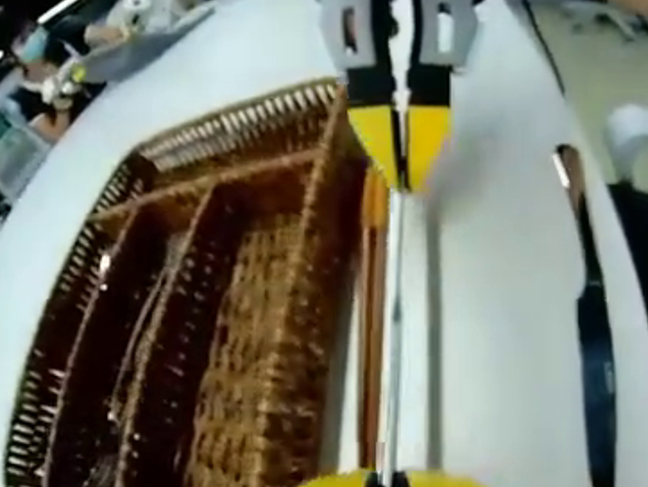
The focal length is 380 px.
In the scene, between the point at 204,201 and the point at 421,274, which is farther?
the point at 204,201

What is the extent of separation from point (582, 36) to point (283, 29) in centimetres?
246.3

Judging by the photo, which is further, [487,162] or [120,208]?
[120,208]

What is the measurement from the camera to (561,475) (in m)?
0.089

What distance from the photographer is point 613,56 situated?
1.602 metres

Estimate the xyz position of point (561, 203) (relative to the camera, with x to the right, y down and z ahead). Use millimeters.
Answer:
(115, -24, 160)

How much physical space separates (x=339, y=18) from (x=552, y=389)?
0.619 feet

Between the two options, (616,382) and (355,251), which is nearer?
(616,382)

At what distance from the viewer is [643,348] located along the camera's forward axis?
106mm

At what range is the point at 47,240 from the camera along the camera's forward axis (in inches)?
13.29

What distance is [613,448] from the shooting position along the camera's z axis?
0.287ft

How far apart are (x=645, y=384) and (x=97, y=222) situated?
1.145 feet

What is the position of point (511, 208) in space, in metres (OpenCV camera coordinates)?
(0.088, -0.019, 0.166)

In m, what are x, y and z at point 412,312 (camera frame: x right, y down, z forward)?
(0.035, 0.027, 0.146)

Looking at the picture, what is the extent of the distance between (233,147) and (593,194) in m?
0.252

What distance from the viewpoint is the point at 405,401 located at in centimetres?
12.4

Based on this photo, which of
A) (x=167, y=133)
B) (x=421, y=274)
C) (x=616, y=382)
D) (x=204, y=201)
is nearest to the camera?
(x=616, y=382)

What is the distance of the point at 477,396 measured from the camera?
0.117 m

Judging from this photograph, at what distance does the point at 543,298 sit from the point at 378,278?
7.2 cm

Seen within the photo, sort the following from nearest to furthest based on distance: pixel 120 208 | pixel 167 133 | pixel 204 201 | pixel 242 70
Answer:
pixel 204 201, pixel 120 208, pixel 167 133, pixel 242 70

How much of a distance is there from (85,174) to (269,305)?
0.352 m

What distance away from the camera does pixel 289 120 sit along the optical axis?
0.271 metres

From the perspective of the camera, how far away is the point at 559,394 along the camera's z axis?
107 millimetres
